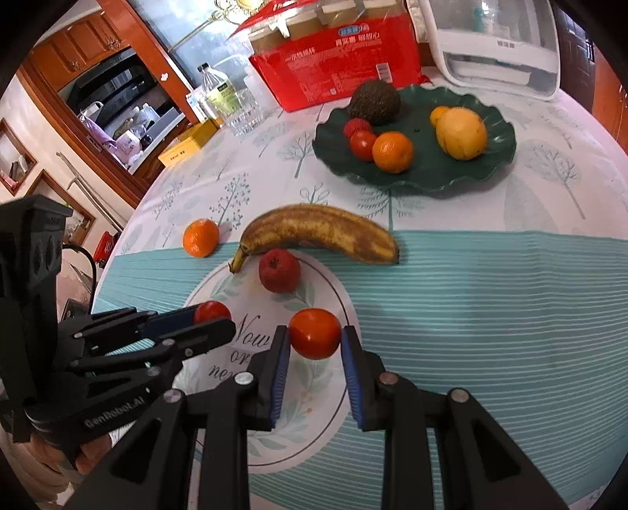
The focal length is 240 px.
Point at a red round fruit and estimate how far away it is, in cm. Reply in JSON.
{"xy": [313, 328], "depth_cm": 11.8}
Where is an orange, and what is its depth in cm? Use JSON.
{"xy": [393, 151], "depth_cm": 18.8}
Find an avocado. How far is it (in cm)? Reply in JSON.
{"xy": [376, 101], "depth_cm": 23.1}
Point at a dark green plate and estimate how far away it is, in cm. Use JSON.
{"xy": [435, 170], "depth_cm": 19.4}
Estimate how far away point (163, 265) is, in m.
0.30
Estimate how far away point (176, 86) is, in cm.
49.2
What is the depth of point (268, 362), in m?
0.09
